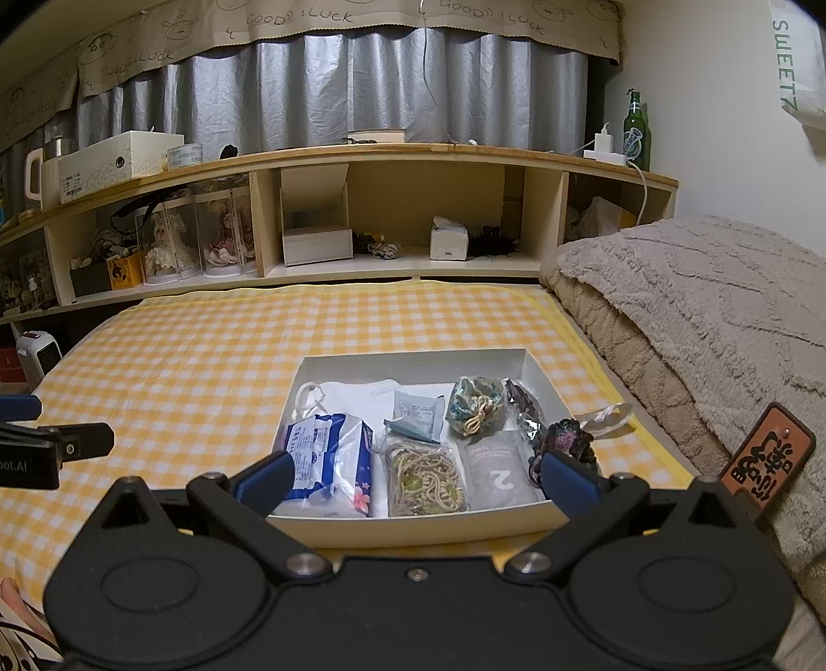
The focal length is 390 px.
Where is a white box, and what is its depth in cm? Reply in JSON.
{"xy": [448, 236], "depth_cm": 89.1}
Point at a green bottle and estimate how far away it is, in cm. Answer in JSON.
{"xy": [635, 131], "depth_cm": 82.2}
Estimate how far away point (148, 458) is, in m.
0.382
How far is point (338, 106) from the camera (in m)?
0.904
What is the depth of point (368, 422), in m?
0.465
